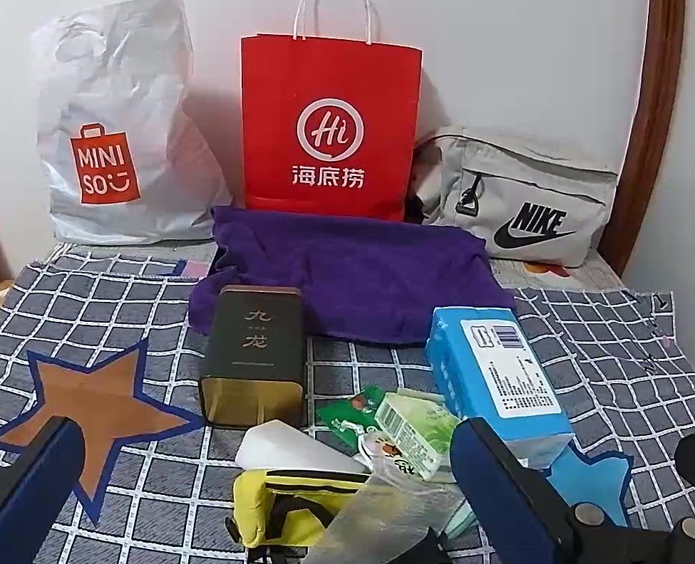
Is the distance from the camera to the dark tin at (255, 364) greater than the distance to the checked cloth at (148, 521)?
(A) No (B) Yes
B
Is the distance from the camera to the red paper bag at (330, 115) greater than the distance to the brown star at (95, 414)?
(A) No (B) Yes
B
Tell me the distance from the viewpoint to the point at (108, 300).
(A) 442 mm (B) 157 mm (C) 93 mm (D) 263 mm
A
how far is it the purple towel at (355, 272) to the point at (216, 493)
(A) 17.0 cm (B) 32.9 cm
B
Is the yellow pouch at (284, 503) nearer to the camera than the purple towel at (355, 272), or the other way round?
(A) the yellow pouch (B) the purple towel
A
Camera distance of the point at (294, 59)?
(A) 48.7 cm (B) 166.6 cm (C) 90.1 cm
A
